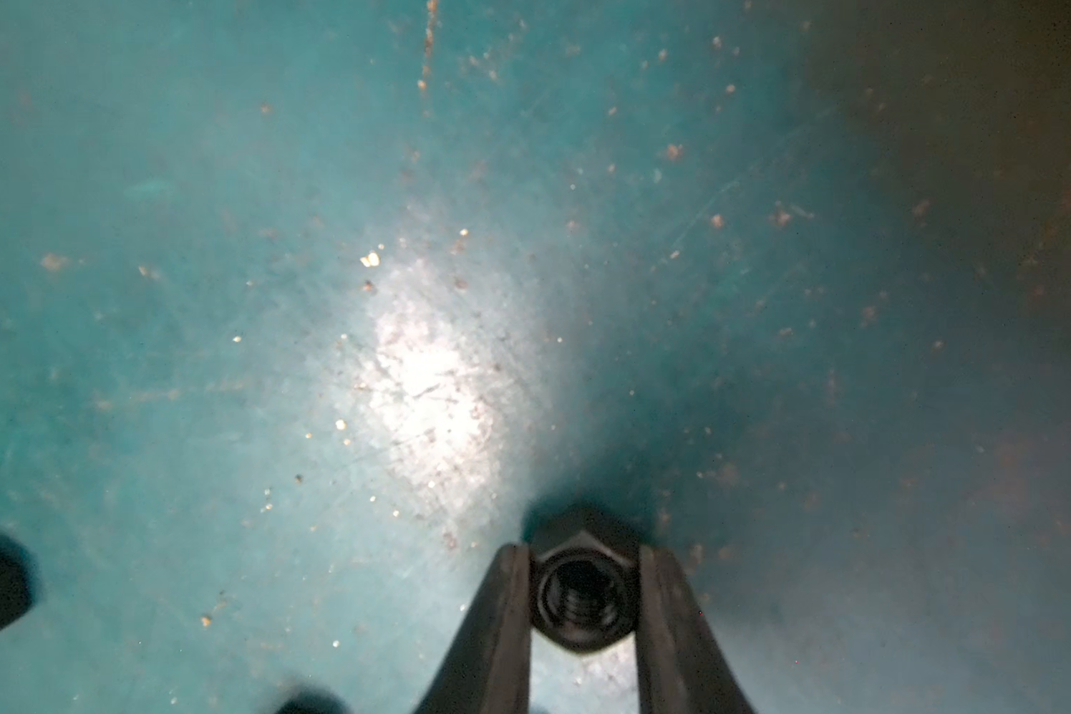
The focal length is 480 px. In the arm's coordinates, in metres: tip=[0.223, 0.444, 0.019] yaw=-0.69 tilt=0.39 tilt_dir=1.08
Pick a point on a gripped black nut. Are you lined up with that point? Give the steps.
Gripped black nut: pixel (583, 609)
Going straight down, the gripper lands at: (573, 578)
Offset right in the image ≈ 0.003 m
Offset up in the image ≈ -0.002 m
Image right, in the arm's axes = (cos(yaw), sin(yaw)) = (cos(-0.69), sin(-0.69)) = (0.771, -0.637)
Image up, in the arm's axes = (-sin(yaw), cos(yaw)) = (0.637, 0.771)
Move = offset right × image right + offset up × image up = 0.003 × (0.771, -0.637) + (-0.002) × (0.637, 0.771) = (0.001, -0.003) m
Target = tip + move = (0.223, 0.444) + (0.001, -0.003) = (0.224, 0.441) m
Distance to move = √(0.001² + (-0.003)²) = 0.003 m
Lined up (within 0.02 m)? 0.003 < 0.02, so yes
